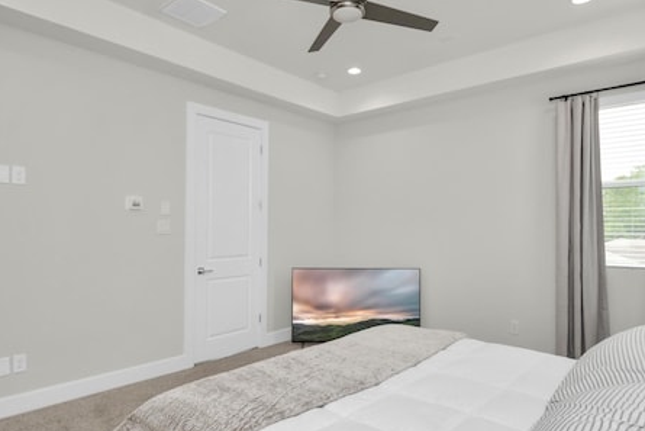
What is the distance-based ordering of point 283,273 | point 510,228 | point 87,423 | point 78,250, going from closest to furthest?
point 87,423
point 78,250
point 510,228
point 283,273

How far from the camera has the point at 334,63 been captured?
174 inches

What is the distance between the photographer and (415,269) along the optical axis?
4599 mm

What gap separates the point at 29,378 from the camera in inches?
121

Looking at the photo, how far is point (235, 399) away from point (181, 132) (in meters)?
2.90

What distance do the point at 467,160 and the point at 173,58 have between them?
290 cm

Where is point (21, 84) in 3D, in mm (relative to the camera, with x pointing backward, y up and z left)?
(-3091, 894, 2072)

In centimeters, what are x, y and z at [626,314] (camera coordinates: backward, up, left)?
(-357, -79, -244)

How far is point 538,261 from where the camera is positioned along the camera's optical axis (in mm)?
4034

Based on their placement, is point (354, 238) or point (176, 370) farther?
point (354, 238)

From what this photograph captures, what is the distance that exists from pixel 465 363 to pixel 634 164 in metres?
2.49

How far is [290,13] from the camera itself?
3.44 m

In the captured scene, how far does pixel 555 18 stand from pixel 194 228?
3.48 metres

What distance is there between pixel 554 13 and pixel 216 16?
8.52 ft

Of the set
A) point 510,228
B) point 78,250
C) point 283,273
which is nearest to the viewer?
point 78,250

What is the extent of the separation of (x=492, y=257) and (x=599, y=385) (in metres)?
2.89

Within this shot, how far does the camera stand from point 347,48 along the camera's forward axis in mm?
4080

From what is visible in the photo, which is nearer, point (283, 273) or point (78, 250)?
point (78, 250)

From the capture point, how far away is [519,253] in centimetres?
415

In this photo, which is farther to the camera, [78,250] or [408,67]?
[408,67]

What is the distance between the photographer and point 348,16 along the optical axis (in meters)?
2.52

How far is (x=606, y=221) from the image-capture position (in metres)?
3.72

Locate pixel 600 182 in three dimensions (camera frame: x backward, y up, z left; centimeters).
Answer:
(-365, 27, -227)
